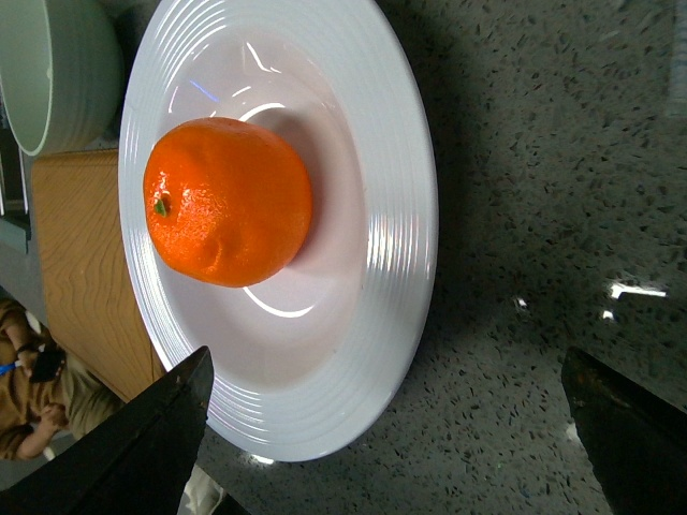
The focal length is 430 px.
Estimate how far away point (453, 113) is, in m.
0.151
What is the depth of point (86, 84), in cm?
27.0
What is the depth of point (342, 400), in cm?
15.8
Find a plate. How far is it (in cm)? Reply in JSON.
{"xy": [313, 346], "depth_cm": 18.7}
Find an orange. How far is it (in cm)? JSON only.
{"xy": [228, 193], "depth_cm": 15.4}
